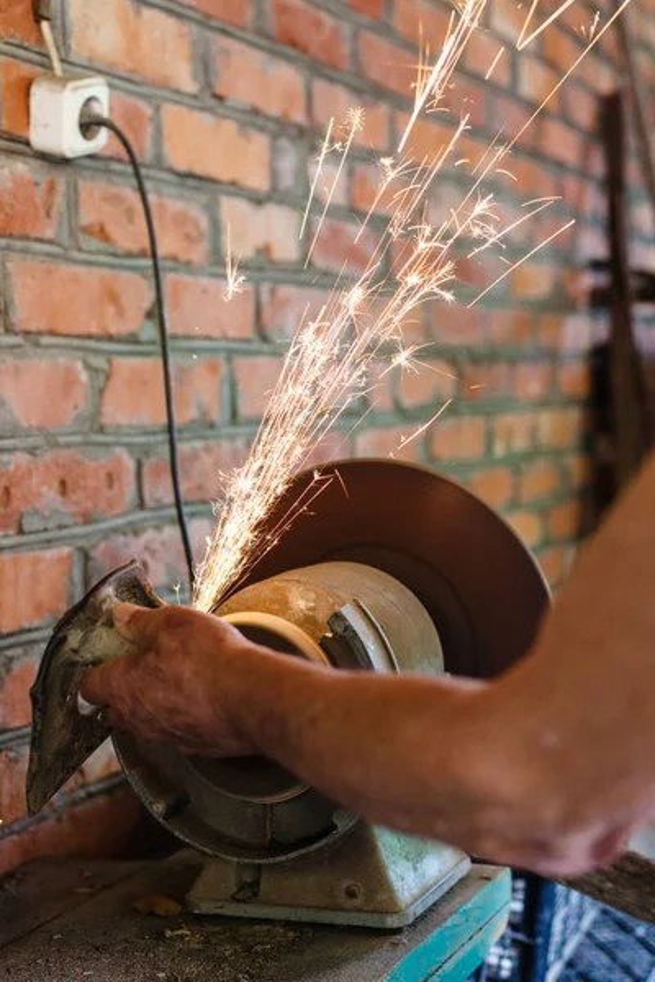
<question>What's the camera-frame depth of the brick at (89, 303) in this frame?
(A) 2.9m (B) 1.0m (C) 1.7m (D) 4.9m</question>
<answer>(A)</answer>
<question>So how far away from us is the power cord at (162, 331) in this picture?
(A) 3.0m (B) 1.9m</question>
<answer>(A)</answer>
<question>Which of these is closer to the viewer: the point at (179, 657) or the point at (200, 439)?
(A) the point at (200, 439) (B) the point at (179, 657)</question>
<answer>(B)</answer>
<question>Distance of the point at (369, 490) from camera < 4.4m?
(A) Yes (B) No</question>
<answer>(A)</answer>
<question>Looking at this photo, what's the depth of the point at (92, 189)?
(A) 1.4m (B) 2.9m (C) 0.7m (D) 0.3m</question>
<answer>(B)</answer>
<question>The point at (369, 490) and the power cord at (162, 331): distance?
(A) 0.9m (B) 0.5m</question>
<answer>(B)</answer>
